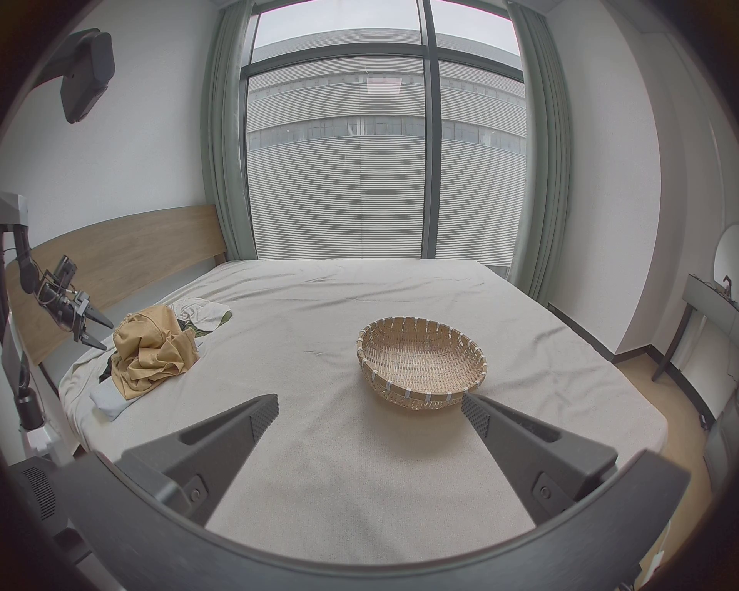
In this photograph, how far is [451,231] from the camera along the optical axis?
132.8 centimetres

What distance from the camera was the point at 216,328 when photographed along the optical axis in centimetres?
59.9

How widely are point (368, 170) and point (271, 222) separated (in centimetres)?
83.2

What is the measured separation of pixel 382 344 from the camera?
0.497m

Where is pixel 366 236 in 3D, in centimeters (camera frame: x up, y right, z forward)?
(45.1, -2.0, 146.7)

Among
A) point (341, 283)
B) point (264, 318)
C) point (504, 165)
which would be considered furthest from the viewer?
point (504, 165)

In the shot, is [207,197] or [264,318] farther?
[207,197]

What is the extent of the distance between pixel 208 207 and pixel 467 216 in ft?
6.239

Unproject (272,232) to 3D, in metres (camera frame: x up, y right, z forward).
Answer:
(0.505, -0.765, 1.449)

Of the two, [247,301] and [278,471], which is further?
[247,301]

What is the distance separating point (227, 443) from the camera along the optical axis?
0.169 feet

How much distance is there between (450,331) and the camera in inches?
18.95

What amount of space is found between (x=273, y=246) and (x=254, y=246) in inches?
5.92

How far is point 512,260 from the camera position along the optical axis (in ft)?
4.340

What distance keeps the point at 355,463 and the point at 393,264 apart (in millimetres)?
1091

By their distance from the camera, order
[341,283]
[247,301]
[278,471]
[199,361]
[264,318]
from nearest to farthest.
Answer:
[278,471], [199,361], [264,318], [247,301], [341,283]

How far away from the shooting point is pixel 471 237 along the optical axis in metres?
1.331

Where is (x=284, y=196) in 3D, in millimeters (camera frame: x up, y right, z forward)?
(761, -639, 1345)

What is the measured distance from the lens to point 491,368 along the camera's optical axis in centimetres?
42.6

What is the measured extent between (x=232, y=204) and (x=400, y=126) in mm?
1340

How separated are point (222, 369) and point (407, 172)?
1.524 metres

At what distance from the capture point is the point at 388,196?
1355mm

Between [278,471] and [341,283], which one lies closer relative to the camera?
[278,471]
